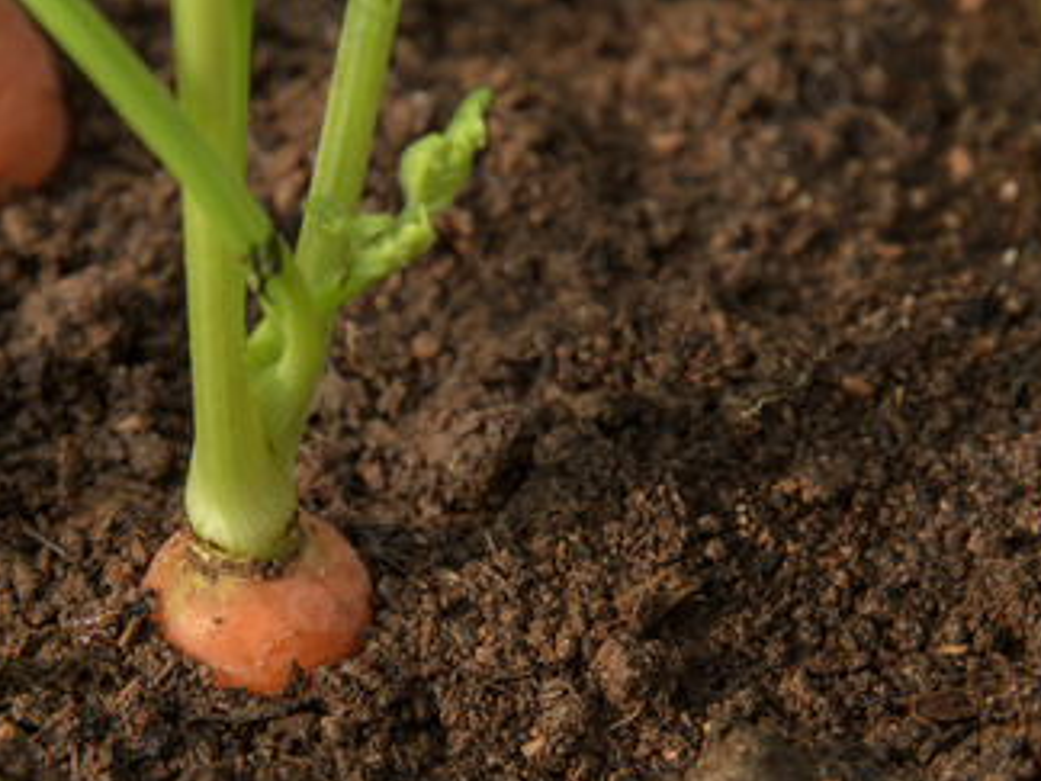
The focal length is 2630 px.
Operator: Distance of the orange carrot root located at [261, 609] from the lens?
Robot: Roughly 37cm from the viewpoint.
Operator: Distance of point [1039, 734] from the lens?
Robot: Roughly 37cm from the viewpoint.
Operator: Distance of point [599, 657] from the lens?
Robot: Roughly 38cm from the viewpoint.
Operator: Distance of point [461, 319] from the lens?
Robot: Roughly 44cm from the viewpoint.
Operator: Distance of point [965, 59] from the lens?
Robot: Roughly 49cm from the viewpoint.
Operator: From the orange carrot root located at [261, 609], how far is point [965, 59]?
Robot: roughly 20cm
